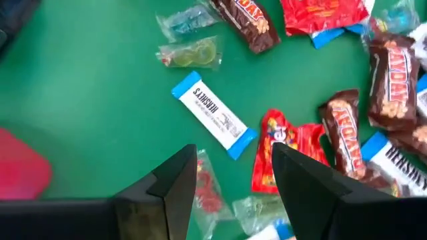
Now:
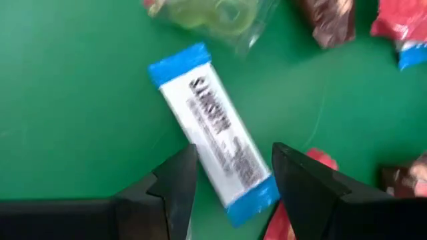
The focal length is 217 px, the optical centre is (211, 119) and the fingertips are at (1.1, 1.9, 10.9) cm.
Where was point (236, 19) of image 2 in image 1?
[207, 55]
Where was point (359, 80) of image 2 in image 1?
[292, 62]
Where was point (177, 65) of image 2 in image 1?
[185, 85]
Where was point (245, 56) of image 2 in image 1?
[218, 70]
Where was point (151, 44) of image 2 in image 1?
[170, 79]
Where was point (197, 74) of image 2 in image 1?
[195, 87]
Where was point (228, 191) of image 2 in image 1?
[226, 141]
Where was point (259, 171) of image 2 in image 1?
[240, 126]
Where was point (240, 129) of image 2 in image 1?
[224, 107]
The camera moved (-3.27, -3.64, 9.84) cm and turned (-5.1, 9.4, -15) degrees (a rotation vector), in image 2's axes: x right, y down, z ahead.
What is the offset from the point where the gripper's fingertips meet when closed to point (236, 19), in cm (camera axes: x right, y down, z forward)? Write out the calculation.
In image 1: (207, 55)
Lens distortion: small
Without the rotation = (207, 55) rotated by (5.1, -9.4, 15) degrees = (191, 29)
Parallax in x = 191 - 236 = -45 px
Pixels from centre = 191 - 211 = -20 px
Depth = (focal length · move right - pixels from centre · move ahead) / parallax = (217 · (-3.27) - (-20) · 9.84) / (-45) = (-709.59 - (-196.8)) / (-45) = -512.79 / (-45) = 11.4 cm
Right of the camera = (x - centre x) · depth / focal length = (236 - 211) · 11.4 / 217 = 1.3 cm
Down from the camera = (y - centre y) · depth / focal length = (19 - 119) · 11.4 / 217 = -5.3 cm
Offset = (right, down, depth) - fingertips = (1.3, -5.3, 11.4) - (1.1, 1.9, 10.9) = (0.2, -7.2, 0.5) cm
Between the fingers? no
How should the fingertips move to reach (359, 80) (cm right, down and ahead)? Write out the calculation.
In image 1: (292, 62)
Lens distortion: small
Without the rotation = (292, 62) rotated by (5.1, -9.4, 15) degrees = (269, 62)
Parallax in x = 269 - 359 = -90 px
Pixels from centre = 269 - 211 = 58 px
Depth = (focal length · move right - pixels from centre · move ahead) / parallax = (217 · (-3.27) - 58 · 9.84) / (-90) = (-709.59 - 570.72) / (-90) = -1280.31 / (-90) = 14.2 cm
Right of the camera = (x - centre x) · depth / focal length = (359 - 211) · 14.2 / 217 = 9.7 cm
Down from the camera = (y - centre y) · depth / focal length = (80 - 119) · 14.2 / 217 = -2.6 cm
Offset = (right, down, depth) - fingertips = (9.7, -2.6, 14.2) - (1.1, 1.9, 10.9) = (8.6, -4.5, 3.3) cm
Between the fingers? no
